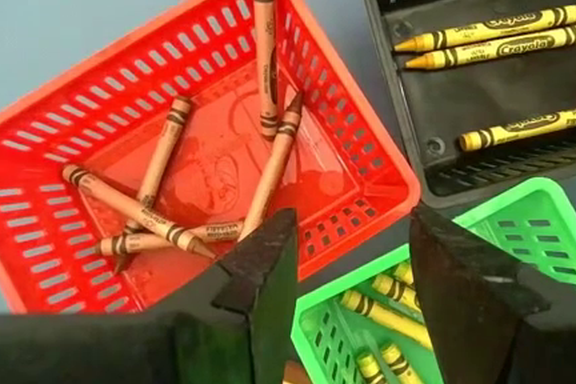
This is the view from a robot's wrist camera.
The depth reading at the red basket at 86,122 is 19.2 centimeters.
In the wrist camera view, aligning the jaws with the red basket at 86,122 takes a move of 11.1 centimeters left and 0.3 centimeters up.
